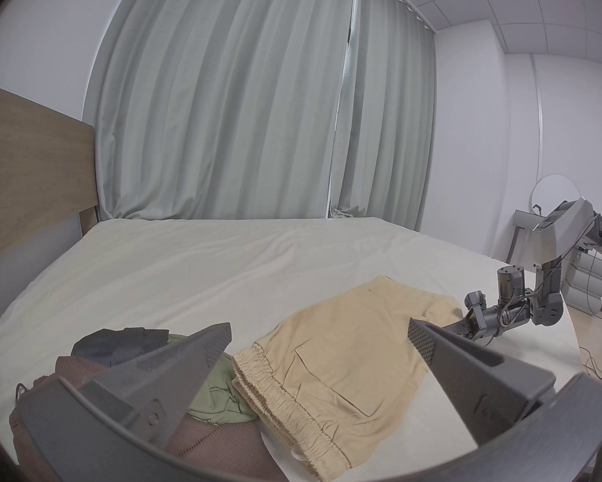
Prompt: Tell me the distance from the viewpoint to pixel (437, 113).
Response: Pixel (437, 113) has a depth from the camera of 1.54 m.

Prompt: How much distance lies between pixel (362, 127) and pixel (340, 193), point to point?
Response: A straight line from pixel (362, 127) to pixel (340, 193) would be 0.54 m long.

Prompt: distance camera pixel (247, 232)
Response: From where the picture was taken, pixel (247, 232) is about 0.87 m away.

Prompt: Where along the depth axis is pixel (366, 201), counting from the camera?
Response: Along the camera's viewing axis, pixel (366, 201) is 1.57 m out.

